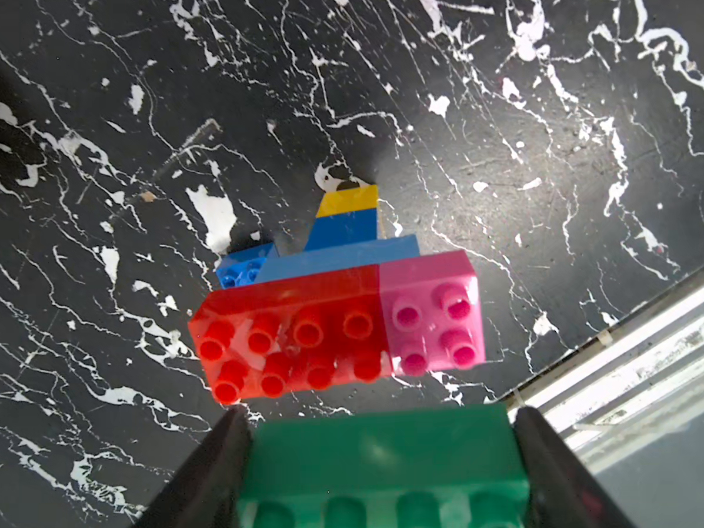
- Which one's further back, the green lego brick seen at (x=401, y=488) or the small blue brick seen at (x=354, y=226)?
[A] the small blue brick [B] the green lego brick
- A
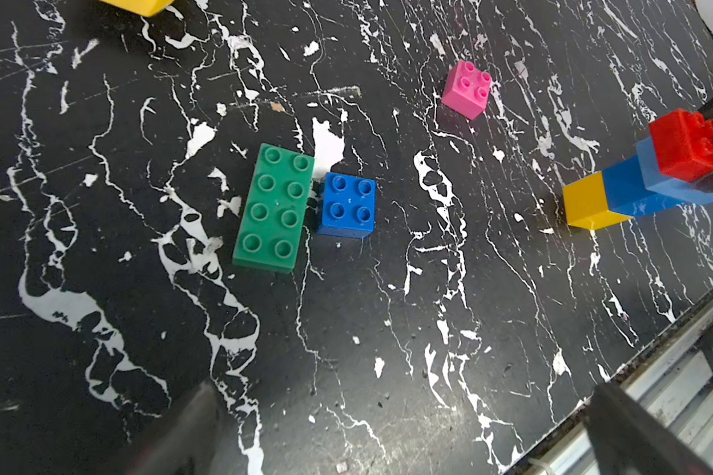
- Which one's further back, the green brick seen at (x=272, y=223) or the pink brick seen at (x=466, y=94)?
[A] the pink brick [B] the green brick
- A
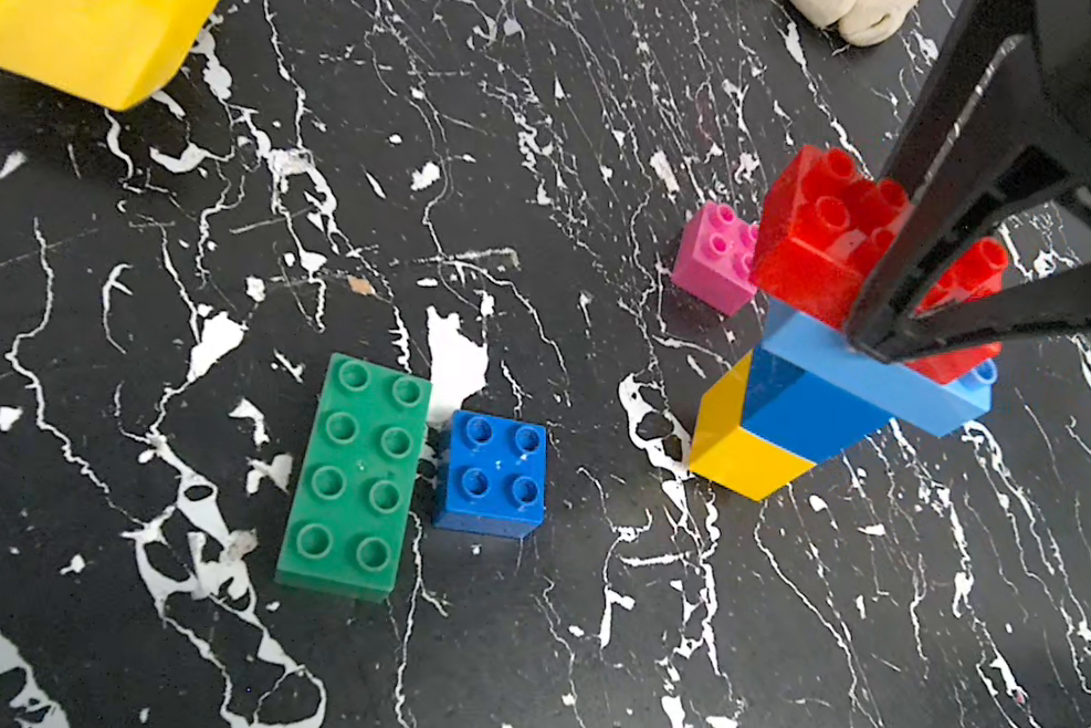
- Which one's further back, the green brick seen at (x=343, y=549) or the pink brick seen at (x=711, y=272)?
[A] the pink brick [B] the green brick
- A
